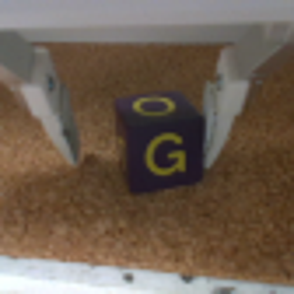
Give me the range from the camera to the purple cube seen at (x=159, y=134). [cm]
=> The camera is 16 cm from the purple cube seen at (x=159, y=134).
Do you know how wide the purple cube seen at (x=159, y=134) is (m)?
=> I'd say 0.04 m.
